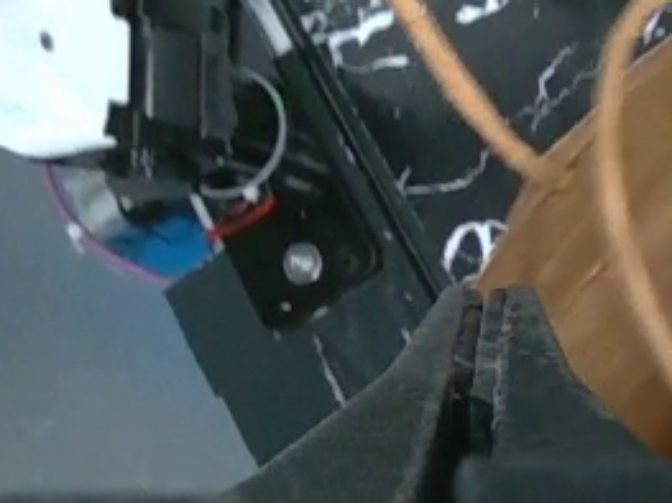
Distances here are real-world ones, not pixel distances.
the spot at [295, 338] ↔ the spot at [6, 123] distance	7.6 inches
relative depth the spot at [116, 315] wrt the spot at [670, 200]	14.5 inches
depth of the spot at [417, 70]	21.7 inches
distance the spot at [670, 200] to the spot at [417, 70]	12.5 inches
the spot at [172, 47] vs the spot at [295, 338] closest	the spot at [172, 47]
